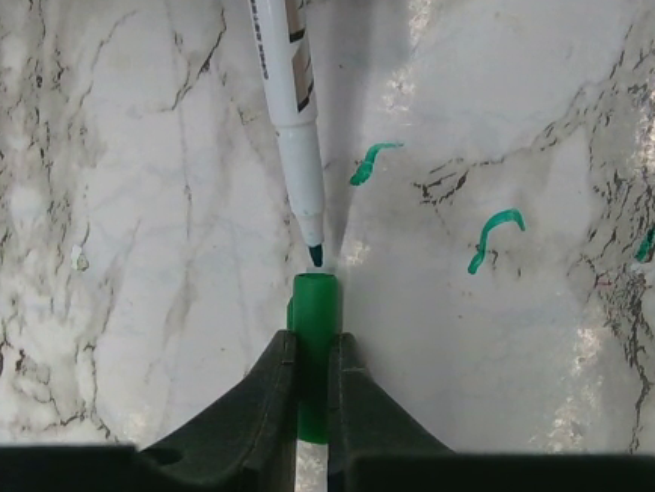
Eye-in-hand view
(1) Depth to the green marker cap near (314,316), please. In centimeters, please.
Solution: around 14.3 centimeters
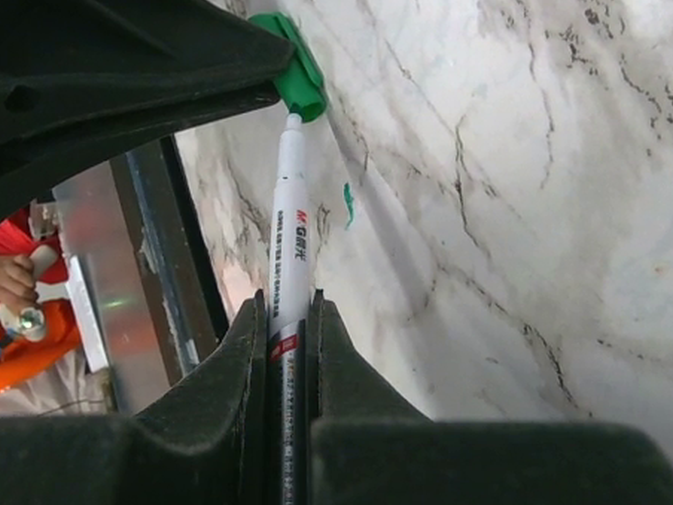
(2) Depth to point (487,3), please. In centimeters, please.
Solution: around 12.4 centimeters
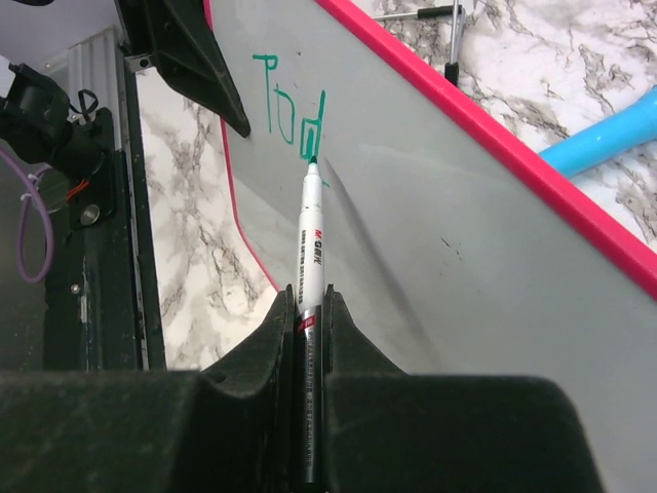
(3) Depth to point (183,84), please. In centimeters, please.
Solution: around 27.5 centimeters
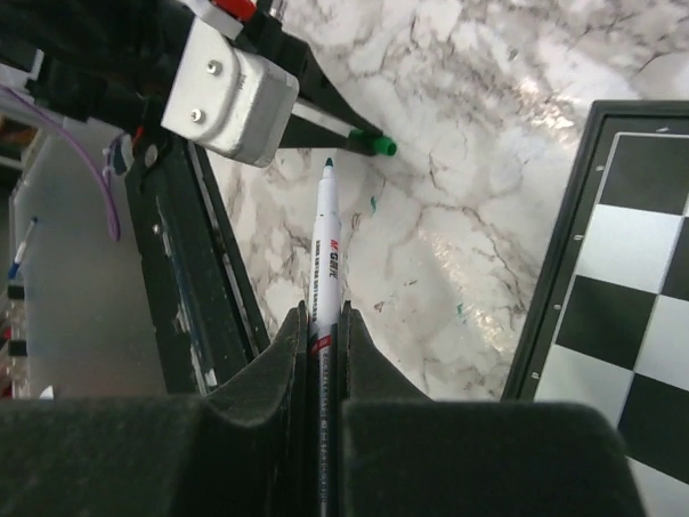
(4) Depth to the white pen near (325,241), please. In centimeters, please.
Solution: around 15.1 centimeters
